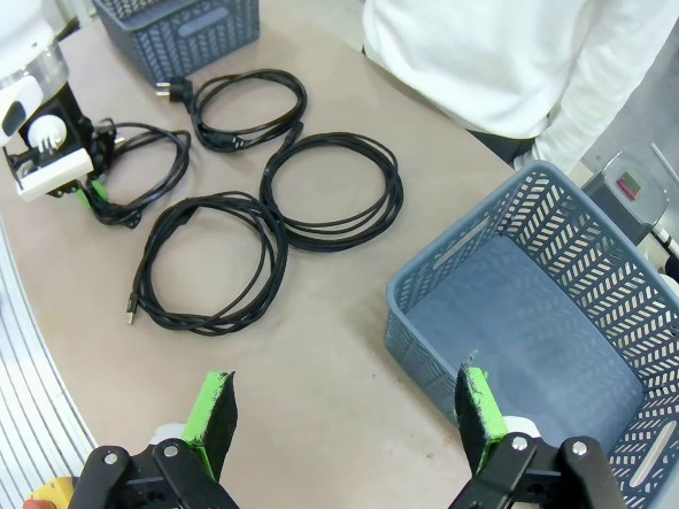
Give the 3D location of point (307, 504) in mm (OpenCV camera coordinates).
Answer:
(-31, 235, 341)

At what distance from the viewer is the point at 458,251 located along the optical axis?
381 mm

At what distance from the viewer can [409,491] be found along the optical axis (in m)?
0.348

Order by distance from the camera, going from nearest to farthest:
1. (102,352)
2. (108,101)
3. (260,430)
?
1. (260,430)
2. (102,352)
3. (108,101)

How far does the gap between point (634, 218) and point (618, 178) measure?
15.0cm

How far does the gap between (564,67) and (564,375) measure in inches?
15.00

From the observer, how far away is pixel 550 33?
406mm

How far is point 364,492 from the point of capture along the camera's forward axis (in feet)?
1.140

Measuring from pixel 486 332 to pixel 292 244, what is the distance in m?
0.230

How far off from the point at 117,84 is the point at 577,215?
681mm

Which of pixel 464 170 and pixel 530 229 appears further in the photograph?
pixel 464 170

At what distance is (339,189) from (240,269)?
0.151 m

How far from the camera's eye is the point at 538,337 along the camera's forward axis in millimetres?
414

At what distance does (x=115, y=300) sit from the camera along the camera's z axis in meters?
0.423

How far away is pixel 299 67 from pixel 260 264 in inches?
13.46

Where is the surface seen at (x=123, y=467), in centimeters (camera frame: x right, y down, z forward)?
(-5.1, 5.0, 8.0)

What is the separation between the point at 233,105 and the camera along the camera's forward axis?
0.554 m

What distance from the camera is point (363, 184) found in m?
0.498

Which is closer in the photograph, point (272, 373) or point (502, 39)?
point (272, 373)

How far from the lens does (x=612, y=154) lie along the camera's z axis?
1.753 meters

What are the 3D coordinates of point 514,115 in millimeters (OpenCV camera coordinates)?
(239, -193, 517)

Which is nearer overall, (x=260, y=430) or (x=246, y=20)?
(x=260, y=430)

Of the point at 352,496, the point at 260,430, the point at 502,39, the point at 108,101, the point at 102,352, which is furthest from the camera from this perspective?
the point at 108,101
